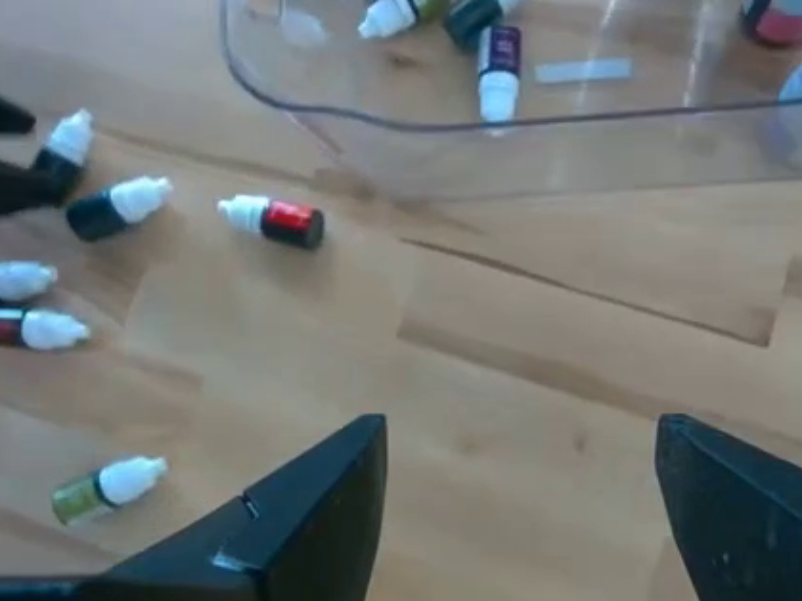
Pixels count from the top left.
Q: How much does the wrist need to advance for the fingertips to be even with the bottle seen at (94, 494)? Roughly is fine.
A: 0.13 m more.
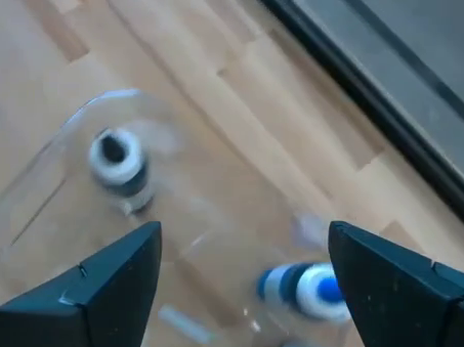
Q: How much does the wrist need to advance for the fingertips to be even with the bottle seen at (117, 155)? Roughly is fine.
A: 0.09 m more.
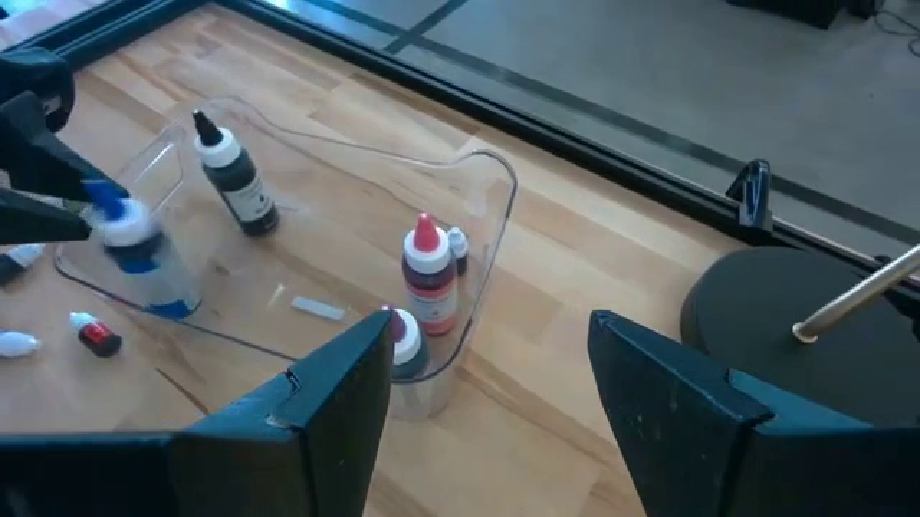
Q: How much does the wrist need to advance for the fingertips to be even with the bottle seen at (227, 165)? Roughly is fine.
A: 0.25 m more.
